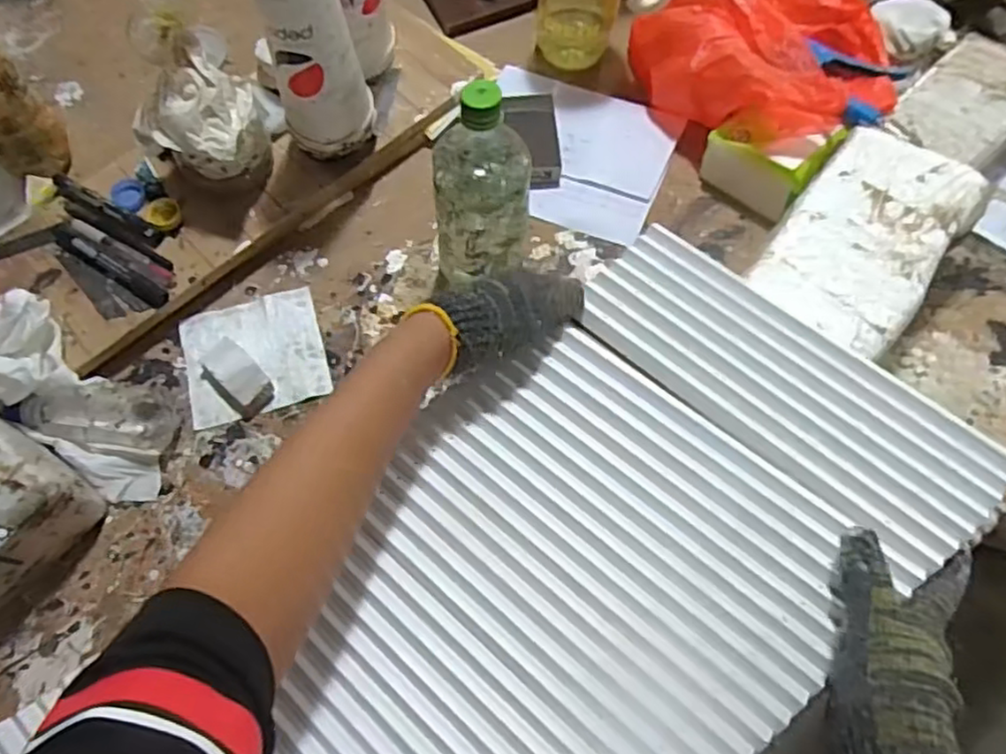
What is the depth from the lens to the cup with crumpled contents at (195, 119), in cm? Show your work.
Edge pixels: (148, 95), (270, 160)
Actual span across the view ≈ 12.6 cm
Span in the image = sqrt((270 - 148)^2 + (160 - 95)^2) = 138 px
Focal length ≈ 690 px
Depth = focal length * actual span / span in the image = 690 * 12.6 / 138 = 63.0 cm
